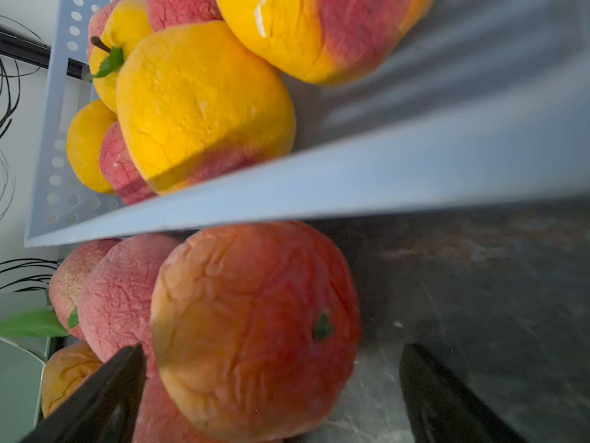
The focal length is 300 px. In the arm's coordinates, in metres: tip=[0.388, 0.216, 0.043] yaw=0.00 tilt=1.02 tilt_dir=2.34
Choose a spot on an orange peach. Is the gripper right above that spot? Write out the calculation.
Orange peach: pixel (252, 315)
Where the gripper would land: (275, 358)
Offset right in the image ≈ 0.016 m, ignoring height (the point only appears left of the landing spot because of the viewpoint)
Offset up in the image ≈ 0.017 m
Image right, in the arm's axes = (cos(yaw), sin(yaw)) = (cos(0.00), sin(0.00)) = (1.000, 0.000)
Image up, in the arm's axes = (-sin(yaw), cos(yaw)) = (0.000, 1.000)
Move = offset right × image right + offset up × image up = 0.016 × (1.000, 0.000) + 0.017 × (0.000, 1.000) = (0.016, 0.017) m
New position = tip + move = (0.388, 0.216) + (0.016, 0.017) = (0.404, 0.233) m
Distance to move = √(0.016² + 0.017²) = 0.023 m
Lined up (within 0.02 m)? 0.023 ≥ 0.02, so no
